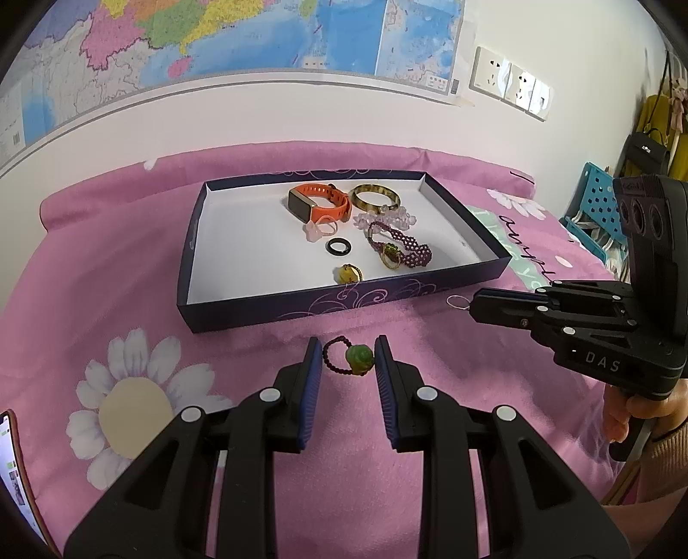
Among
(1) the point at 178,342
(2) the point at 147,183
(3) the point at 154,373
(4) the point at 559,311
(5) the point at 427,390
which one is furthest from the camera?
(2) the point at 147,183

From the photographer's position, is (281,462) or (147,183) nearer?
(281,462)

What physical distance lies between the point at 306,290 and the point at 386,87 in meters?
0.341

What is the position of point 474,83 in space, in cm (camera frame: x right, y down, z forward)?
(22.4, -33.9, 32.8)

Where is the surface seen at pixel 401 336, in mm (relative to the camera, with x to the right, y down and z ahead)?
(40, 43, 190)

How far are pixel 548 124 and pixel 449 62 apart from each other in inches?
13.05

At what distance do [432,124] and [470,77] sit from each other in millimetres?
121

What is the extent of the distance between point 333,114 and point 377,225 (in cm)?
20.5

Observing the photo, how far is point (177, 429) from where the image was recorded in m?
0.056

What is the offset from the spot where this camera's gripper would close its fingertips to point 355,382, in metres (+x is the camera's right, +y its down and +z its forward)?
(0.006, 0.033, 0.030)

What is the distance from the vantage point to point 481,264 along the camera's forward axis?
0.709ft

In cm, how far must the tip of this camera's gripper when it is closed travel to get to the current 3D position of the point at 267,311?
6.9

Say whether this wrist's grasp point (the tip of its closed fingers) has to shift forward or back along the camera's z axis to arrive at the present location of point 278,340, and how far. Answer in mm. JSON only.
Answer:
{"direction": "forward", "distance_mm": 43}

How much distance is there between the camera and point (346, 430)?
13.7 cm

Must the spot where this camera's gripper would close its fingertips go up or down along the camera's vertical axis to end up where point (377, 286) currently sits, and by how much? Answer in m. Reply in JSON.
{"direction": "up", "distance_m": 0.028}

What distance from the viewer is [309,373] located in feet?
0.303

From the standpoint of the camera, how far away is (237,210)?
0.887 ft

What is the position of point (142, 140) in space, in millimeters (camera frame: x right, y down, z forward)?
(-299, -201, 260)

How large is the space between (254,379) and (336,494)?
86 mm

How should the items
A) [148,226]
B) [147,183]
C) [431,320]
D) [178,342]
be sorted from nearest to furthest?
[178,342] → [431,320] → [148,226] → [147,183]

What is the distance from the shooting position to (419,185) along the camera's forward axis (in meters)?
0.359

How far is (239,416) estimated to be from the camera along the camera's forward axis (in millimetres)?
66

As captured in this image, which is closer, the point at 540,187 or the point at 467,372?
the point at 467,372

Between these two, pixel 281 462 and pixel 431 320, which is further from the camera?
pixel 431 320

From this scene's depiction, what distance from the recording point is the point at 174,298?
181mm

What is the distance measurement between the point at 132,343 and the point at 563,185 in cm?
98.7

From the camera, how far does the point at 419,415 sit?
71mm
